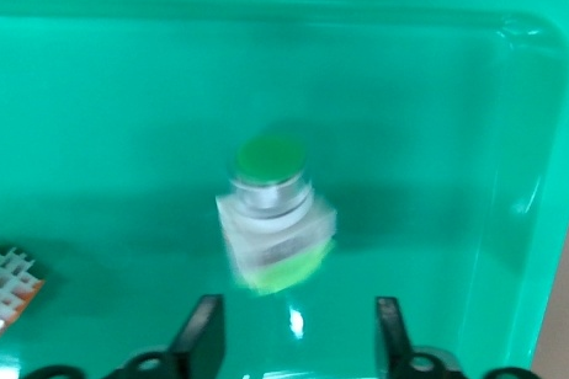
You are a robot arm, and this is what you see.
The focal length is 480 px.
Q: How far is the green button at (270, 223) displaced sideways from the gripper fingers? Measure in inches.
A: 0.5 inches to the left
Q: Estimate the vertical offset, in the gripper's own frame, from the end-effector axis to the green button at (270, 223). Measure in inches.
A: 1.1 inches up
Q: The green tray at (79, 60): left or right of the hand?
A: left
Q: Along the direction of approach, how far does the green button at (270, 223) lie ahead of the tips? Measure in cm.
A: roughly 2.3 centimetres
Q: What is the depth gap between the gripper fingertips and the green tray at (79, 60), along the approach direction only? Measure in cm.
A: roughly 3.2 centimetres
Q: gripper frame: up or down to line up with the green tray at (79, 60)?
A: up
